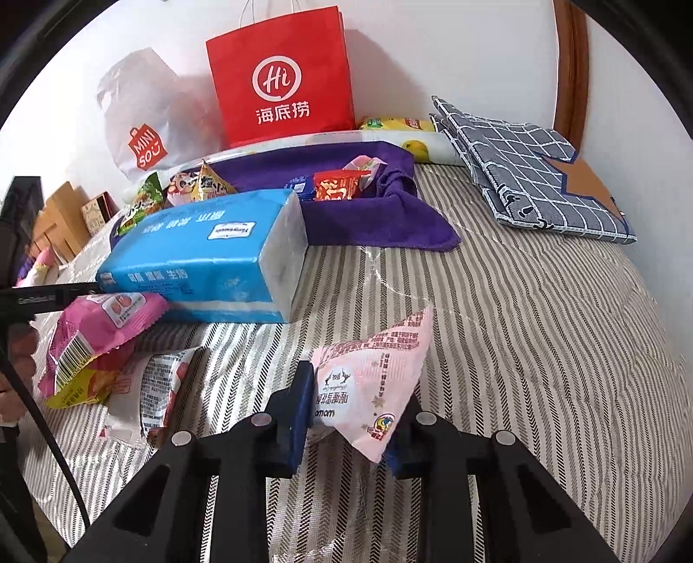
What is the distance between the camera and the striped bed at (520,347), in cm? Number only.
13.6
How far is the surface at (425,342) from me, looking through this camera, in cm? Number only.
8.3
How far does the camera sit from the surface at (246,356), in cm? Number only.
14.7
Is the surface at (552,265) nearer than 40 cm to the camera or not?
yes
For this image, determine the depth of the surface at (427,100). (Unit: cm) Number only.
38.9
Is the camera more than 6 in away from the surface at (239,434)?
no
